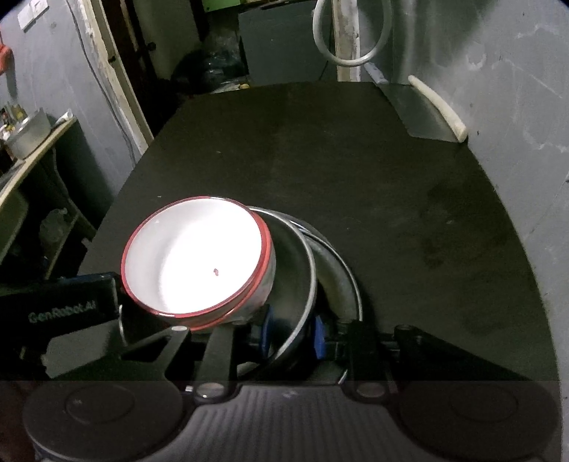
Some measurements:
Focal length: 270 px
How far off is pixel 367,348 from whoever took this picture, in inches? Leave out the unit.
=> 3.0
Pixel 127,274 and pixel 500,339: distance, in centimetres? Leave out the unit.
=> 27.9
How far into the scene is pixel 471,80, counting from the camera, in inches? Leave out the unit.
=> 10.8
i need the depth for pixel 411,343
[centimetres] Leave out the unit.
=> 7.5
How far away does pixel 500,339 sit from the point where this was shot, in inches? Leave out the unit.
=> 6.3
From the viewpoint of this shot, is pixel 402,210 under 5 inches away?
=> no
